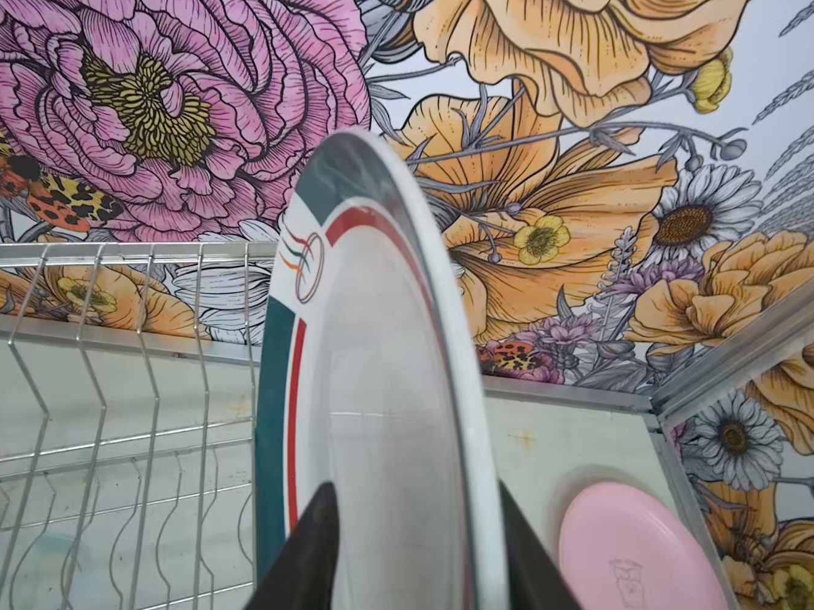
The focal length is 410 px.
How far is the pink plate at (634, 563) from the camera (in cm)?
50.3
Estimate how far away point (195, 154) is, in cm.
36.7
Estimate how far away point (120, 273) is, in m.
0.47
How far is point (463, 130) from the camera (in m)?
0.35
